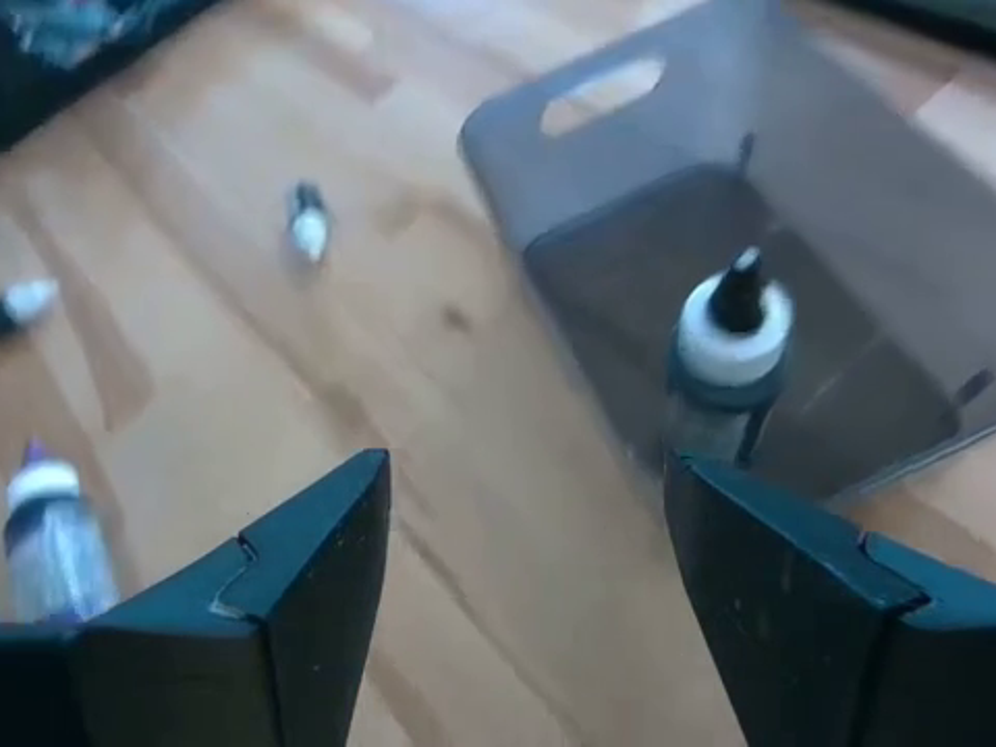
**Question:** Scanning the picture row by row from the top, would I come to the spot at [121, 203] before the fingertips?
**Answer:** Yes.

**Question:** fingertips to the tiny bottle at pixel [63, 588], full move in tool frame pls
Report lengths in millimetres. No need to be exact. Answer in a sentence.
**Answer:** The gripper-frame move from the fingertips to the tiny bottle at pixel [63, 588] is 174 mm left, 116 mm down and 119 mm forward.

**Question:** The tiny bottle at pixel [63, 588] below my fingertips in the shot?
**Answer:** Yes.

